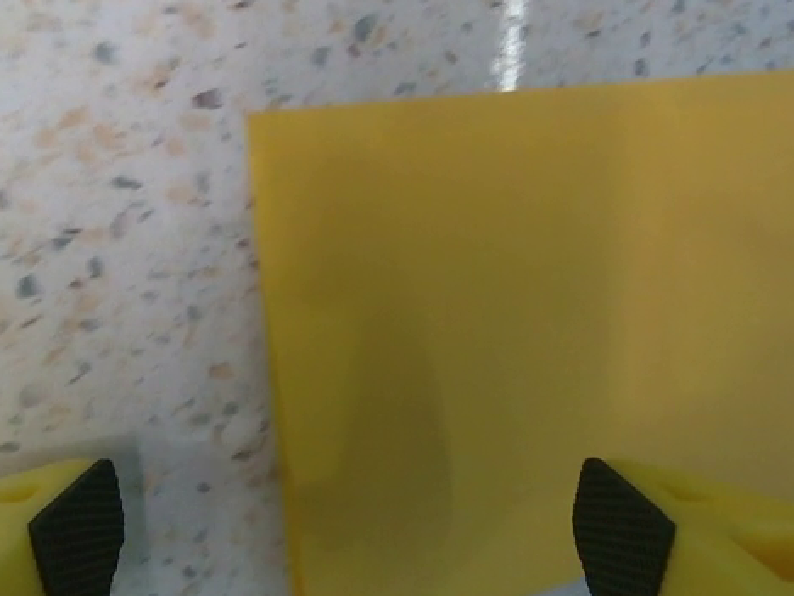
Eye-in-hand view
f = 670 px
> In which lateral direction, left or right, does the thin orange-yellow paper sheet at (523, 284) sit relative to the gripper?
right
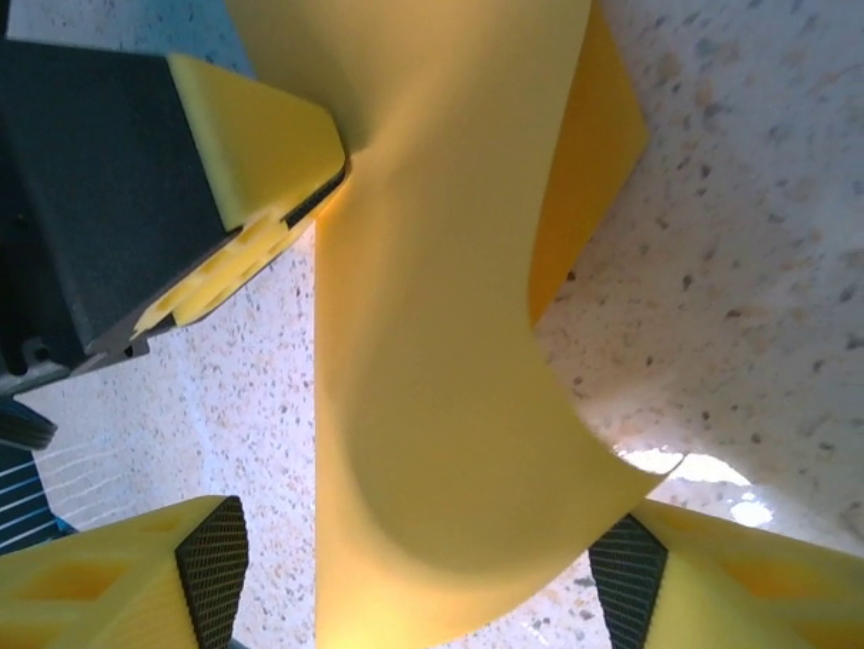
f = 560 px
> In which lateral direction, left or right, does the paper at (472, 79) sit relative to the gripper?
right
